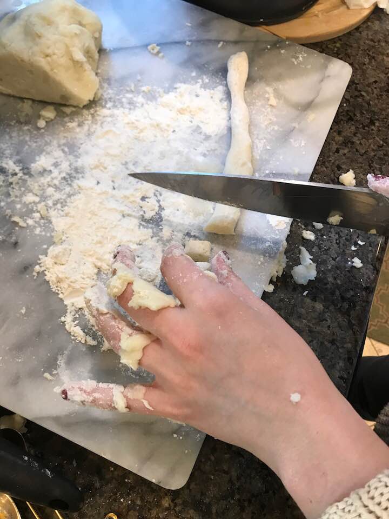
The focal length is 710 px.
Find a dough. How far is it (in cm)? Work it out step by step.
Pixel: (236, 146)
Endpoints: (225, 233), (243, 52)
Size in pixels = √((243 − 225)² + (233 − 52)²) = 182 px
Actual size ≈ 14.3 cm
Depth = focal length × actual size / size in pixels = 710 × 14.3 / 182 = 55.8 cm
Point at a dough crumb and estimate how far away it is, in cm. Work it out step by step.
Pixel: (304, 268)
Endpoints: (302, 284), (306, 248)
Size in pixels = √((306 − 302)² + (284 − 248)²) = 36 px
Actual size ≈ 2.7 cm
Depth = focal length × actual size / size in pixels = 710 × 2.7 / 36 = 53.3 cm
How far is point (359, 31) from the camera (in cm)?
63.3
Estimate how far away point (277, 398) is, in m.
0.42
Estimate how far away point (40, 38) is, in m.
0.55
